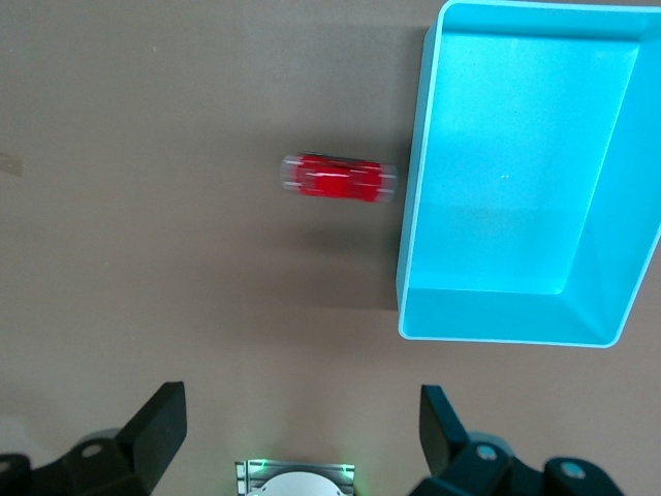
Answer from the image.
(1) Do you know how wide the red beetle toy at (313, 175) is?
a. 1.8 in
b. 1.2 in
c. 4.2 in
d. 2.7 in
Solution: a
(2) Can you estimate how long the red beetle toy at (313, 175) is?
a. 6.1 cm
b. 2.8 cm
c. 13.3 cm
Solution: c
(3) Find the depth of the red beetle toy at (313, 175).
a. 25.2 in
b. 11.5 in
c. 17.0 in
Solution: c
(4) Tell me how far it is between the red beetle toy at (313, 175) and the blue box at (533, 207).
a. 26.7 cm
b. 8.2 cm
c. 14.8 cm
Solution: a
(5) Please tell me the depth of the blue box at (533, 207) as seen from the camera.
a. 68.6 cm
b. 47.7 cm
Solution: b
